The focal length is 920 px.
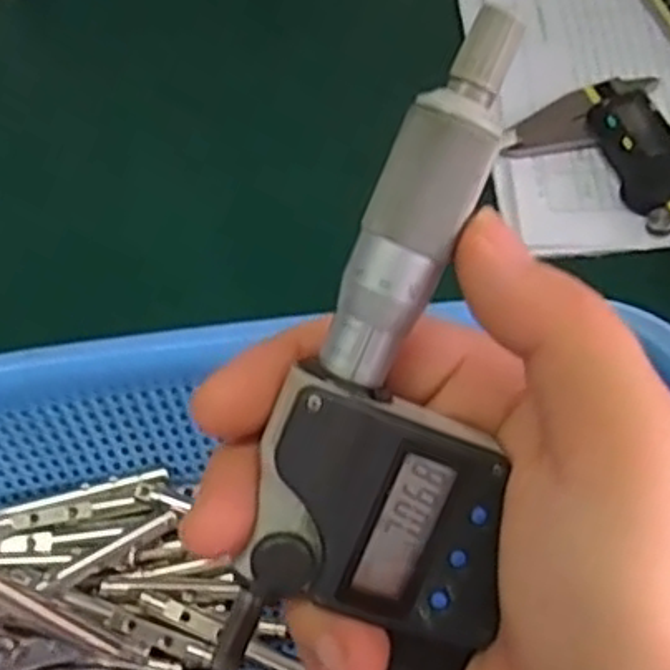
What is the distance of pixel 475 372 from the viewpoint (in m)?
0.189

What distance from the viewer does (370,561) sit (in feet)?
0.583

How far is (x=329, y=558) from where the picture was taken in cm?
17.5

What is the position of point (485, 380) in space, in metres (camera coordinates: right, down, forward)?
(0.031, 0.009, 0.189)

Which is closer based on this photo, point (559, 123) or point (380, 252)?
point (380, 252)

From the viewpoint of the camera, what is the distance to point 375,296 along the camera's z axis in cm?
17.4

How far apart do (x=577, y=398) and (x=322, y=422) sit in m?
0.046

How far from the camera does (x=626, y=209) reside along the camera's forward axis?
401mm

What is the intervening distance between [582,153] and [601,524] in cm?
29.8

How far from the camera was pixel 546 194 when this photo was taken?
0.411 m

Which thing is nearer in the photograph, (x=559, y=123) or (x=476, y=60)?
(x=476, y=60)

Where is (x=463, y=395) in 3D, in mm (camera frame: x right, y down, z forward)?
(27, 13, 189)

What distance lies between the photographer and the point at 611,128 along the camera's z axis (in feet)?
1.347

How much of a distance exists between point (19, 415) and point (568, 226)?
0.778 ft

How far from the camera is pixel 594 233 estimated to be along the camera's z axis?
0.400 metres

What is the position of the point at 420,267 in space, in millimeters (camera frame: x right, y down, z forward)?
(16, -12, 174)

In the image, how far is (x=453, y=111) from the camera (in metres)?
0.169

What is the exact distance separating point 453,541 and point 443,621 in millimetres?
17

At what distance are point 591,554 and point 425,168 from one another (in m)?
0.074

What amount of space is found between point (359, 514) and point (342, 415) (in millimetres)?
20
